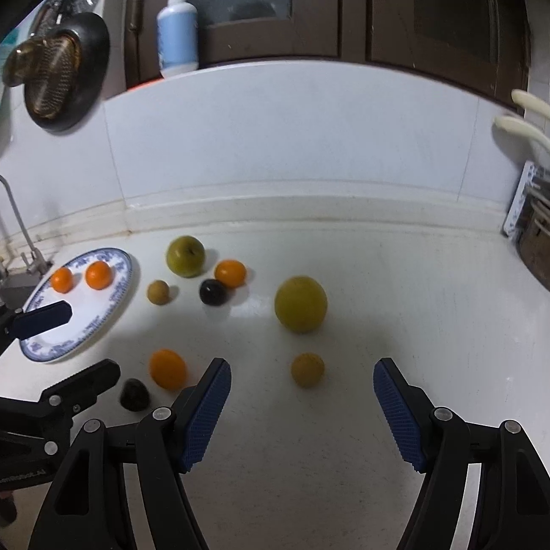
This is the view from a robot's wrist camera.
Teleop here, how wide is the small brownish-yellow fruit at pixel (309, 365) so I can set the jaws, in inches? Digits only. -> 1.0
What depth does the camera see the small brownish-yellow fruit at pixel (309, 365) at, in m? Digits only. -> 0.193
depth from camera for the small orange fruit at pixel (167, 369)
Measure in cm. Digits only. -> 18.1
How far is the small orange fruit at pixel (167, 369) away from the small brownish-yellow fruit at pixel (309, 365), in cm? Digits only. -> 11.2
